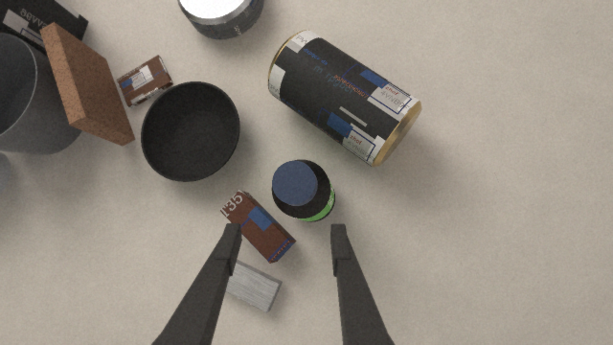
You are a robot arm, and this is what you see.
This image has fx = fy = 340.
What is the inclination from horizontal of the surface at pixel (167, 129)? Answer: 34 deg.
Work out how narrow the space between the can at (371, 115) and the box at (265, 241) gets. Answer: 8.5 centimetres.
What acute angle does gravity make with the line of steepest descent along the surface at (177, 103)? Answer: 48 deg.
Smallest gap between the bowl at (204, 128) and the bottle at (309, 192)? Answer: 5.8 centimetres.
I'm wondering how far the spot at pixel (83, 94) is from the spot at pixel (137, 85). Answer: 6.5 centimetres.
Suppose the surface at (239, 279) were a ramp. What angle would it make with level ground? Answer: 0 deg.
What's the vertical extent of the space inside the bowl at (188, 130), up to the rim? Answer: 2.2 centimetres.
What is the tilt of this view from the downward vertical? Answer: 14 deg.
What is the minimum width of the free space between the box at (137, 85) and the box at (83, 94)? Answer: 0.5 centimetres.
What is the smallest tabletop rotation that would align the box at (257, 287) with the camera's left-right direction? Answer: 24 deg.
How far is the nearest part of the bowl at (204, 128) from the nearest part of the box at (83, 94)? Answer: 2.2 centimetres.
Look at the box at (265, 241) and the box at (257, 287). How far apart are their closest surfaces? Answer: 1.4 centimetres.
